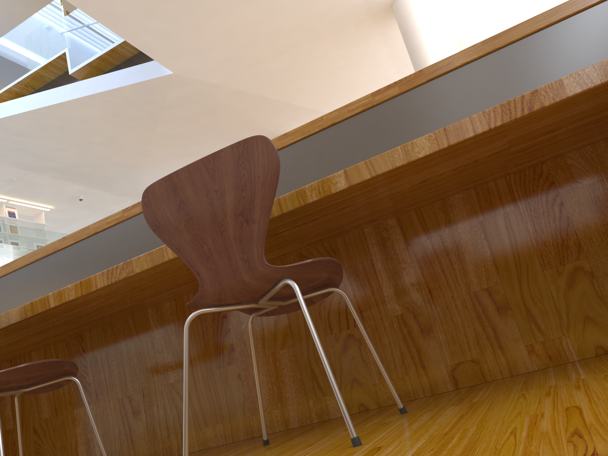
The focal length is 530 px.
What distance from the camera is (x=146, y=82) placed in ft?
19.3

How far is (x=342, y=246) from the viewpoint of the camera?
177cm

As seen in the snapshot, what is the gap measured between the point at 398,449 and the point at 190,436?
4.20 feet

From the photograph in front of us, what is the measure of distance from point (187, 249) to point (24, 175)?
9372 millimetres

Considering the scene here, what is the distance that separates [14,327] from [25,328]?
5 centimetres

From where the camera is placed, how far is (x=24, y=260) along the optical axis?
97.5 inches

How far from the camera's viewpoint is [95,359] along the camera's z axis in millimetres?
2158

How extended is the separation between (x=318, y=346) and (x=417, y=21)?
443cm

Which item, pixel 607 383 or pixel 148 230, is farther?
pixel 148 230

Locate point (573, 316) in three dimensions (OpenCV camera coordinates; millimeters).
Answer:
(747, 244, 1458)

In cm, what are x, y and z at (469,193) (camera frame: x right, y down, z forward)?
(51, -11, 162)

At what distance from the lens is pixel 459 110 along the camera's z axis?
1.72 m

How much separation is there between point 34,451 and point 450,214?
1967 mm

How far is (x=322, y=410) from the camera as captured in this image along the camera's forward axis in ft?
5.65

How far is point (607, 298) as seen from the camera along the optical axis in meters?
1.43

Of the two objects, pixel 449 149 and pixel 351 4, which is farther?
pixel 351 4

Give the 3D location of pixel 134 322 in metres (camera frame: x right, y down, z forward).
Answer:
(-0.68, 0.38, 2.10)

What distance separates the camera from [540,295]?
4.92 feet

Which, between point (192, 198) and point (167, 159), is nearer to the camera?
point (192, 198)

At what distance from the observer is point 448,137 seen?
1221mm

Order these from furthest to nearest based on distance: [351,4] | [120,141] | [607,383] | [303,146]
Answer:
[120,141] > [351,4] > [303,146] > [607,383]

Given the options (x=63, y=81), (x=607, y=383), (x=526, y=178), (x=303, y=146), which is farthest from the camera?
(x=63, y=81)

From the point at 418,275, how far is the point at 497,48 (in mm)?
772
